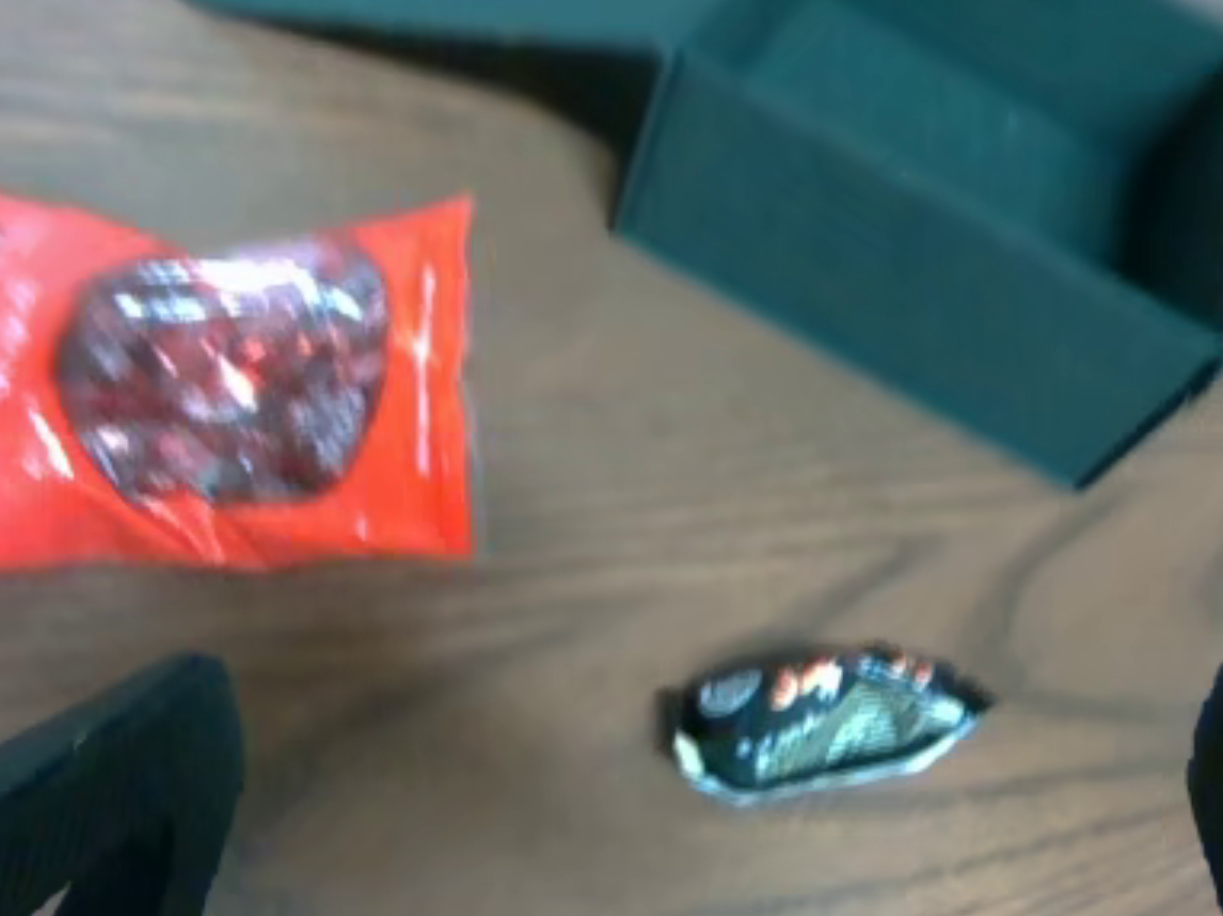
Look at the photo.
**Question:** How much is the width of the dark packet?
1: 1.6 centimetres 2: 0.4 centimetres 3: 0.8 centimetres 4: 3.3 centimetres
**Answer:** 4

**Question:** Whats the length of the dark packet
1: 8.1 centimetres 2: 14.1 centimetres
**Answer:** 1

